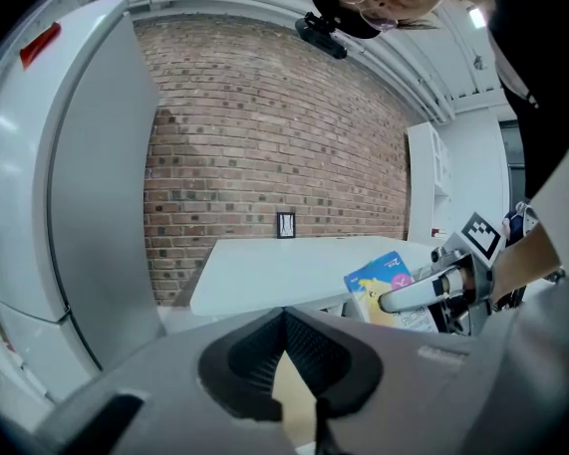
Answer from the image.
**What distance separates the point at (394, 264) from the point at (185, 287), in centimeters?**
91.8

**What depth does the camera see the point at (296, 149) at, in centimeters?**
86.5

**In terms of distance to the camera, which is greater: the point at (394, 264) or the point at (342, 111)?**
point at (342, 111)

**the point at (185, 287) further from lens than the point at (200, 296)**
yes

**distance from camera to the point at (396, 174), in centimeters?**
126.9

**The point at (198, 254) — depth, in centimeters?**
72.3

